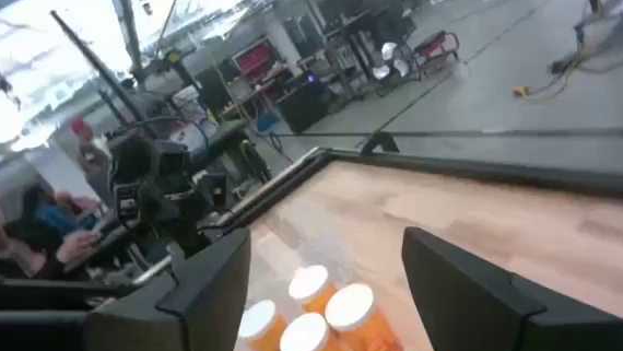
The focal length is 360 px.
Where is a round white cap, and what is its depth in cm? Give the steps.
Pixel: (310, 278)
Opposite edges: (298, 301), (318, 264)
Size in the image = sqrt((318 - 298)**2 + (301 - 264)**2) = 42 px
Physical size ~ 4.2 cm
Depth = focal length * physical size / size in the image = 360 * 4.2 / 42 = 36.0 cm
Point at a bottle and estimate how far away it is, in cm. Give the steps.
Pixel: (354, 316)
Opposite edges: (343, 342), (385, 319)
Size in the image = sqrt((385 - 343)**2 + (342 - 319)**2) = 48 px
Physical size ~ 3.9 cm
Depth = focal length * physical size / size in the image = 360 * 3.9 / 48 = 29.2 cm
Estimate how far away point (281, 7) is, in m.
3.757
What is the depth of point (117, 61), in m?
3.396
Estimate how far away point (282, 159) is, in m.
3.513
